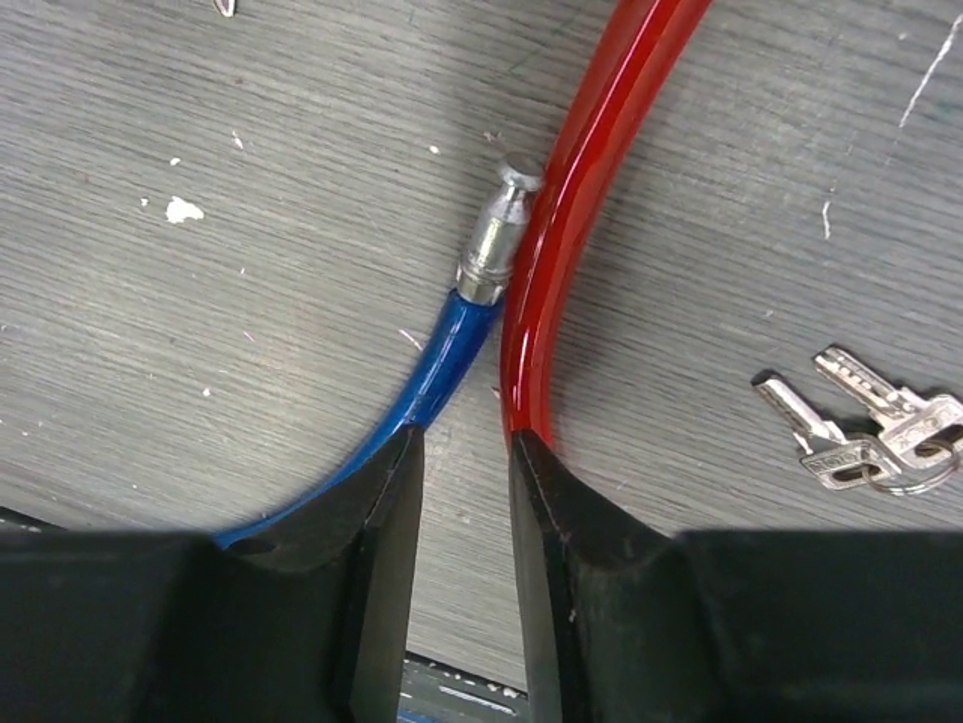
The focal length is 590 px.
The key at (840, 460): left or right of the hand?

right

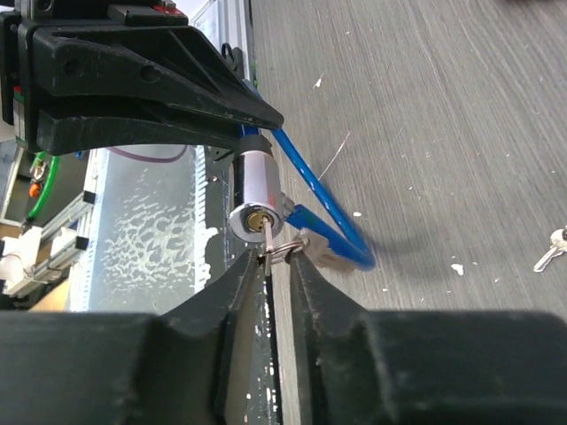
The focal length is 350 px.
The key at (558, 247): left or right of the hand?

right

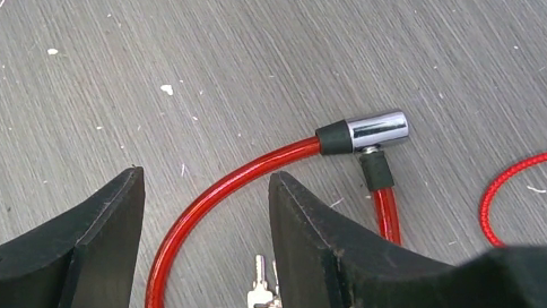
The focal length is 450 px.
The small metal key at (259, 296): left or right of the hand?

right

